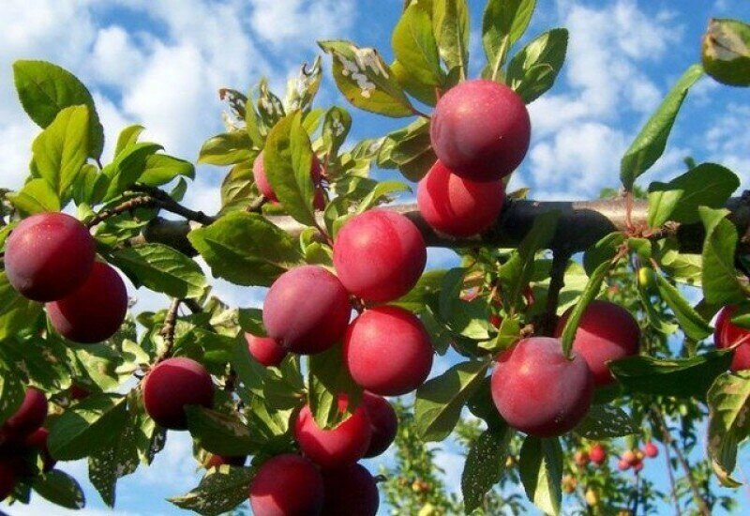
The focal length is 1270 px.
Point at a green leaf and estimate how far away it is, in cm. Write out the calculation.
Position in the image: (656, 130)
Endpoints: (622, 185), (697, 65)
Apparent size = √((697 - 622)² + (185 - 65)²) = 142 px
True size ≈ 5.5 cm
Distance from the camera = focal length · true size / apparent size = 1270 · 5.5 / 142 = 49.2 cm
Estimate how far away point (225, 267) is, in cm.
50.5
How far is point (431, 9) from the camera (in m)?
0.514
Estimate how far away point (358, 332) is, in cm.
49.0
